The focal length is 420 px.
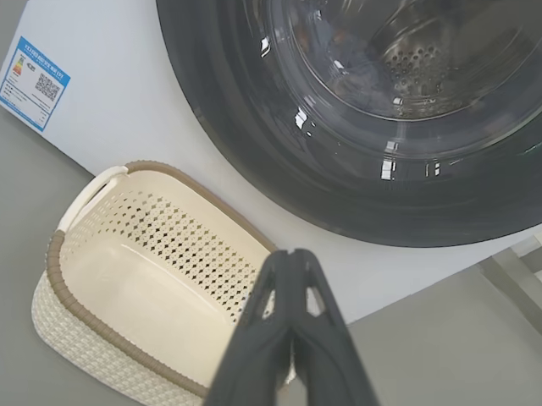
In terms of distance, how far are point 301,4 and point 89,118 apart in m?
0.291

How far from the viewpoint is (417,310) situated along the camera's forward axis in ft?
3.196

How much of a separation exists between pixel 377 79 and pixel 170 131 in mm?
246

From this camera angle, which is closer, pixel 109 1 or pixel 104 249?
pixel 109 1

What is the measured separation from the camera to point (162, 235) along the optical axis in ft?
1.852

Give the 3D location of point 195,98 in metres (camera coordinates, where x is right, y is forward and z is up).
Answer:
(-0.076, 0.421, 0.105)

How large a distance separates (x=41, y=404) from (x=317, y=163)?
13.91 inches

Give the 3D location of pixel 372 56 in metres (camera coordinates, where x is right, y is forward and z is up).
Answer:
(0.105, 0.416, 0.152)

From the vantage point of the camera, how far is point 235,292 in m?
0.588

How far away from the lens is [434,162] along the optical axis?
16.55 inches

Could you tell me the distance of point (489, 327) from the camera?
1208 mm

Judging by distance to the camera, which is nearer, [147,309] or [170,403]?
[170,403]

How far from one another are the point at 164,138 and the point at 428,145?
1.008 feet

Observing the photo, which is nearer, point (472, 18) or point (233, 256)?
point (472, 18)

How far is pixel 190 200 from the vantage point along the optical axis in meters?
0.534

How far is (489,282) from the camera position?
55.98 inches

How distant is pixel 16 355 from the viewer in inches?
16.43

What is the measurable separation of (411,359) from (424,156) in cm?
57.0

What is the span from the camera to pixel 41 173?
1.783 feet

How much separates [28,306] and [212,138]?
0.260m

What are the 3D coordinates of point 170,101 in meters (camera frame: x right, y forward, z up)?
(-0.113, 0.473, 0.114)
